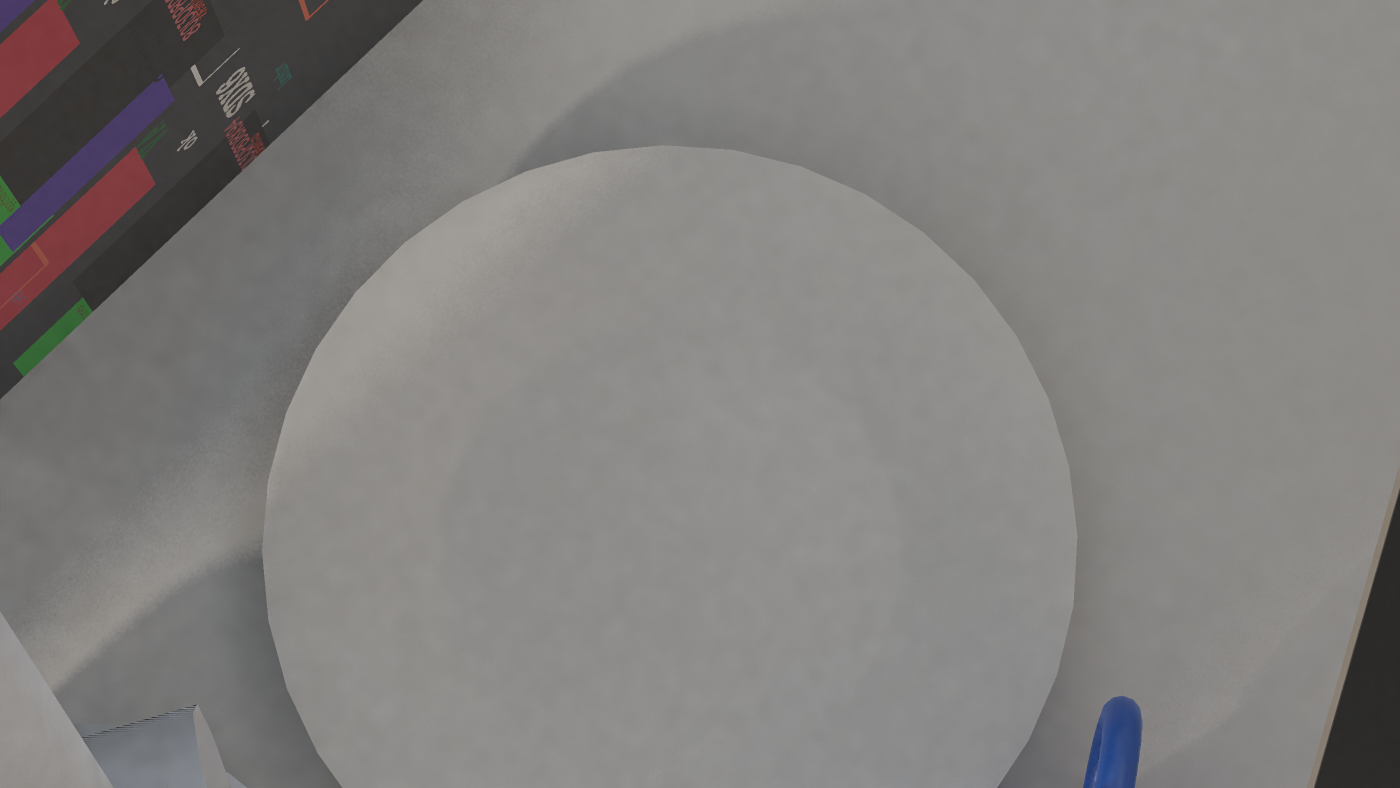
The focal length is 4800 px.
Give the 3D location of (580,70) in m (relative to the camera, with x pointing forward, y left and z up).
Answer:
(1.308, 0.033, 0.088)

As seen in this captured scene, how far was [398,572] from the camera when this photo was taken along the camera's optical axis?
4.188 ft

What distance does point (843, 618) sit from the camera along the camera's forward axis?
1278 millimetres

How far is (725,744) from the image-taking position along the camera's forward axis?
1.272 meters

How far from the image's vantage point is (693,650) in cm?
127.7

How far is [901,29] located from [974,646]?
17.2 centimetres

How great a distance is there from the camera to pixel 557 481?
1285 mm

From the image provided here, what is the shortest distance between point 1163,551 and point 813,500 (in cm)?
9.5

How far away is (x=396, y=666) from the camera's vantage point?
1.270 meters

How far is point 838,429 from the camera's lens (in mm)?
1287

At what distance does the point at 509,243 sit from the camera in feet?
4.212

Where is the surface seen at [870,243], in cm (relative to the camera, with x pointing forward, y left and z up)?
(128.1, -4.6, 4.0)

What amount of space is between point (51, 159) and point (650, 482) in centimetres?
21.1

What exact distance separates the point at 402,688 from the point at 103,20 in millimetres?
244

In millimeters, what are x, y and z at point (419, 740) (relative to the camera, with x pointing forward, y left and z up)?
(1264, 74, -91)

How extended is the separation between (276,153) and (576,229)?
87 millimetres

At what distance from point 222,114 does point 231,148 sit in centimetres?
3.5

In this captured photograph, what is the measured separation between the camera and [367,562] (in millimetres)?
1274
